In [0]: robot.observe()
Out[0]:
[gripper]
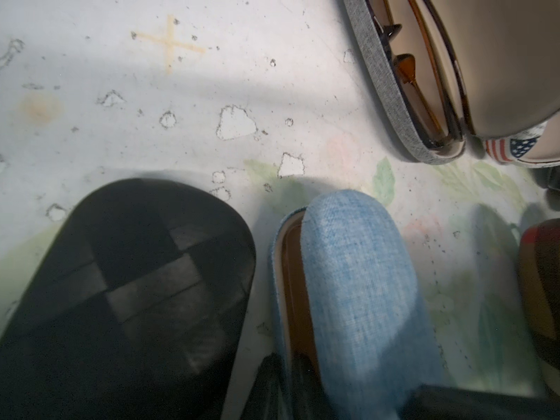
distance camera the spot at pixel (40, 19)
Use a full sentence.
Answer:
From the lens, the spot at pixel (40, 19) is about 10.5 cm away.
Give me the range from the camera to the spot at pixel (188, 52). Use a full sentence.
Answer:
Seen from the camera, the spot at pixel (188, 52) lies at a depth of 12.4 cm.
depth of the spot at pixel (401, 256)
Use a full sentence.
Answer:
Relative to the camera, the spot at pixel (401, 256) sits at a depth of 8.3 cm.
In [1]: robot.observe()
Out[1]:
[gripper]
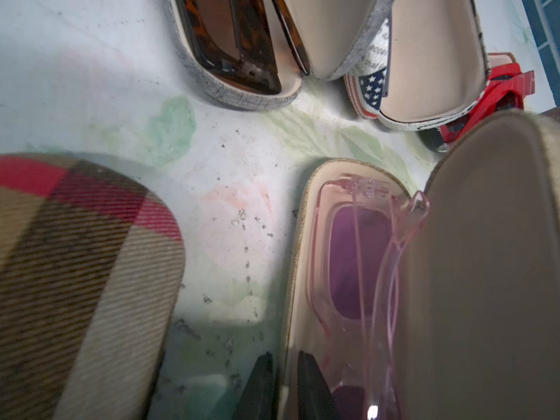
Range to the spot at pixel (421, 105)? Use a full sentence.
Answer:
The scene depth at the spot at pixel (421, 105) is 14.3 cm.
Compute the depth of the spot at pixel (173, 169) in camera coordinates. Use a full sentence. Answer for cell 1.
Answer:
Measured from the camera, the spot at pixel (173, 169) is 9.9 cm away.
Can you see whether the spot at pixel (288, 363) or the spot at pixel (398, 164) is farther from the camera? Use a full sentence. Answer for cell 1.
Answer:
Looking at the spot at pixel (288, 363) and the spot at pixel (398, 164), the one further back is the spot at pixel (398, 164).
